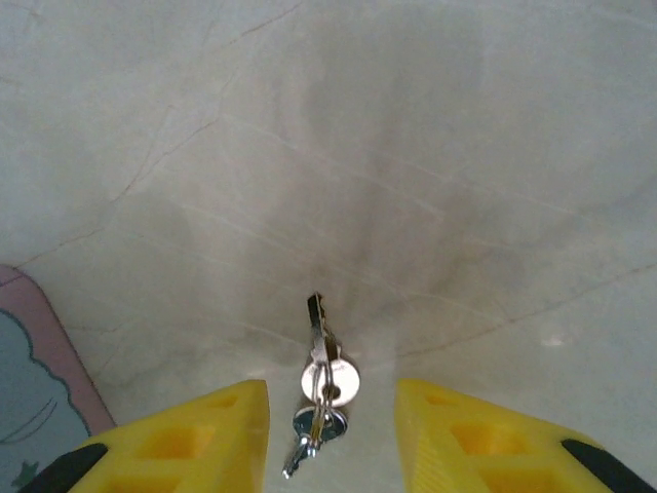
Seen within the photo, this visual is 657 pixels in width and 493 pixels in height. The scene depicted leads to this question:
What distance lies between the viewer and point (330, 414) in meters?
0.103

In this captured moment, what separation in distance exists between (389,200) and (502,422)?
0.046 metres

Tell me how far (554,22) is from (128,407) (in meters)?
0.136

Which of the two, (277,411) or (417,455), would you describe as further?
(277,411)

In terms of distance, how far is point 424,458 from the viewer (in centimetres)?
6.7

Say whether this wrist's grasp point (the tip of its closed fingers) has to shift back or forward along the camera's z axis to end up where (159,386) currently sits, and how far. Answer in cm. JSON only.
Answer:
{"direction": "forward", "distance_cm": 1.8}

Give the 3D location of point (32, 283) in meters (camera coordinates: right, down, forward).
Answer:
(-0.076, 0.009, 0.104)

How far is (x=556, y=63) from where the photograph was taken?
0.225 ft

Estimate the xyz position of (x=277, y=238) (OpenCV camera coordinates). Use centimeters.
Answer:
(-1.0, -0.2, 8.9)

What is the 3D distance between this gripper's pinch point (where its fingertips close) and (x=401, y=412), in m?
0.017

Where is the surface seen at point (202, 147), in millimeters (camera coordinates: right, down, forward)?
(-25, -21, 84)

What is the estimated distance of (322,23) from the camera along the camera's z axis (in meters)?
0.072

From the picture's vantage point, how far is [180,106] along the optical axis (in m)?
0.082

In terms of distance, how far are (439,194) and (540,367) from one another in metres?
0.047

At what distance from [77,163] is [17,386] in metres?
0.054

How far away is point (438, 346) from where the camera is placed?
9.2 cm

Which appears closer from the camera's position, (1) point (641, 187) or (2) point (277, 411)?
(1) point (641, 187)

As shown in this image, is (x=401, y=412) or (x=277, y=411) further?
(x=277, y=411)

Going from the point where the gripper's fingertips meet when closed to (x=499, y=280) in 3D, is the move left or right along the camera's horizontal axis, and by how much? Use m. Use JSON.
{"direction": "right", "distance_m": 0.035}

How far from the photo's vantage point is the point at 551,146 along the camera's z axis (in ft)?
0.241

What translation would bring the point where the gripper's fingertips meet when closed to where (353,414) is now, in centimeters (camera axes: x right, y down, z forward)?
(0.6, 0.8, 1.1)

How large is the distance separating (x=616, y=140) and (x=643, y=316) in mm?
38

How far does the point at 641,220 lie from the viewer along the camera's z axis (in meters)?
0.076

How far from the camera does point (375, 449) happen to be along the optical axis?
0.350ft
